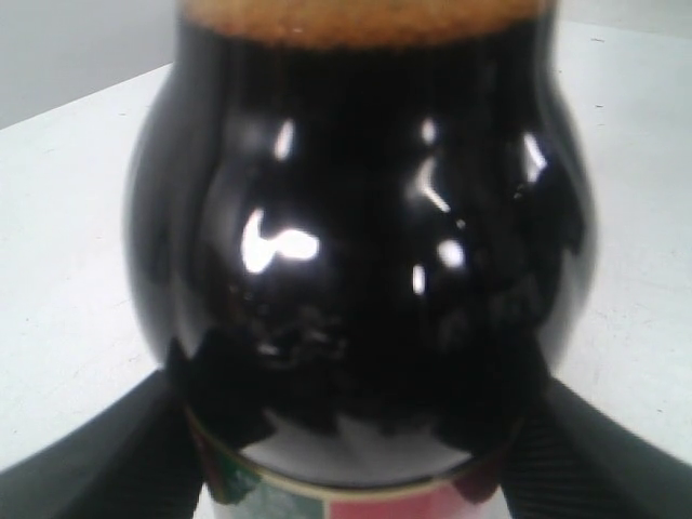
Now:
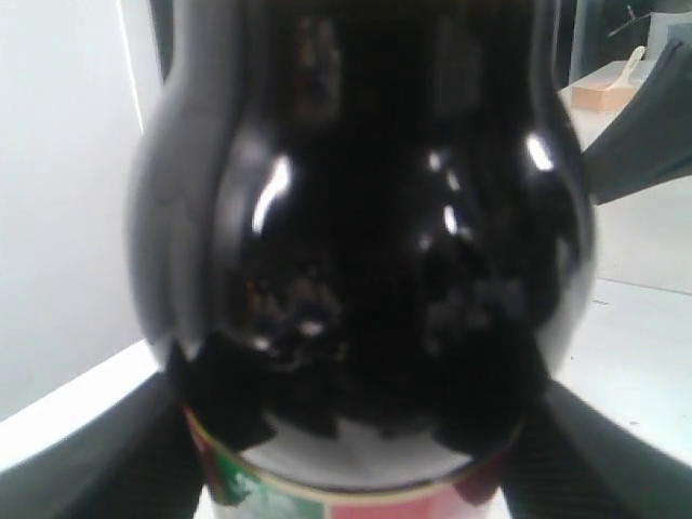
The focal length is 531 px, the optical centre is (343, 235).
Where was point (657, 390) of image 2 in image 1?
[631, 87]
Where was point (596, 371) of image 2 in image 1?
[582, 77]
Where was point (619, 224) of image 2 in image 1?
out of view
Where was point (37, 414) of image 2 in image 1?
[111, 92]
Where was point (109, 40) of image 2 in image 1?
out of view
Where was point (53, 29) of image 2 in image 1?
out of view
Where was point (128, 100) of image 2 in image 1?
out of view
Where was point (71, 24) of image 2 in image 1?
out of view
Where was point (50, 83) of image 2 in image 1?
out of view
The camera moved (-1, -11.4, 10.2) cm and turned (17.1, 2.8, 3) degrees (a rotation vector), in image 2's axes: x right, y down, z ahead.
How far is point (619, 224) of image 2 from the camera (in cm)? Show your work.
In image 1: out of view, so can't triangulate
Depth ≈ 73.7 cm
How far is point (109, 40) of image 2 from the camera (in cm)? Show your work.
In image 1: out of view, so can't triangulate
Depth ≈ 88.0 cm
